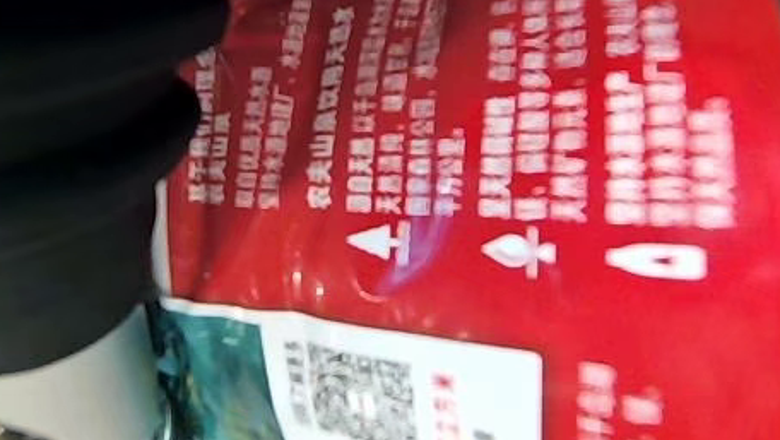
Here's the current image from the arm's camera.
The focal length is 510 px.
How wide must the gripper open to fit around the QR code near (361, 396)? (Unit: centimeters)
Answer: 1.3 cm
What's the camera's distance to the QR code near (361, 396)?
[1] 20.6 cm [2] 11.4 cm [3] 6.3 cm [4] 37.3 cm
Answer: 3
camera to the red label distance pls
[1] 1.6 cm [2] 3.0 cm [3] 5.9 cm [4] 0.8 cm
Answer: 3
